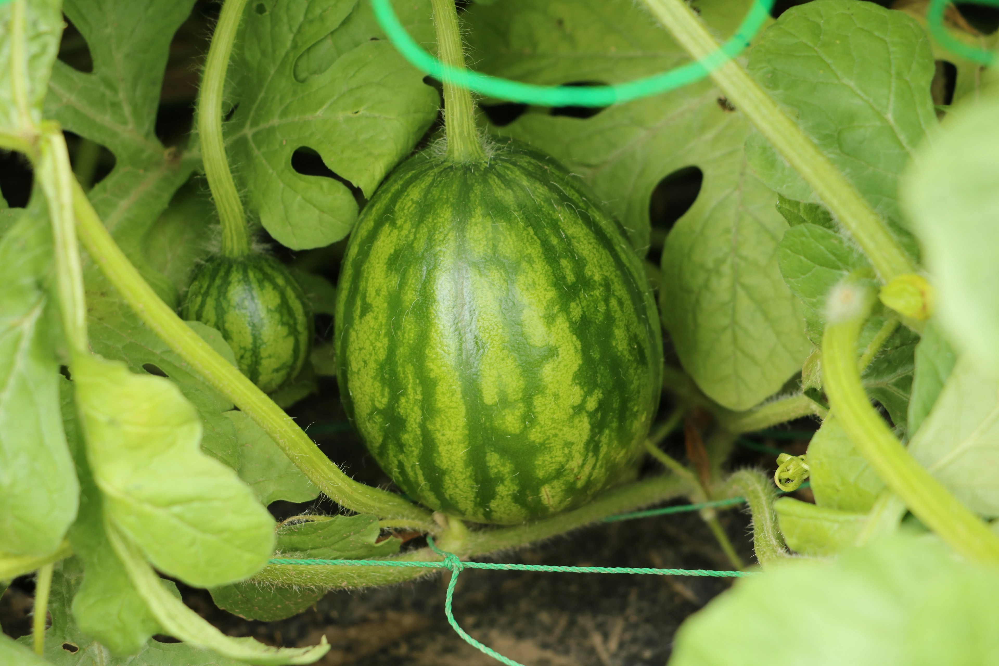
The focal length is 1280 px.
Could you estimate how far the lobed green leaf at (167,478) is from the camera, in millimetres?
approx. 282 mm
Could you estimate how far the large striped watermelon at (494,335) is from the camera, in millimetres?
approx. 354 mm
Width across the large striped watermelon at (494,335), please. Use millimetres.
approx. 92 mm
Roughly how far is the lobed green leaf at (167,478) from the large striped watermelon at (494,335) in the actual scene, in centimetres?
approx. 10.6 cm
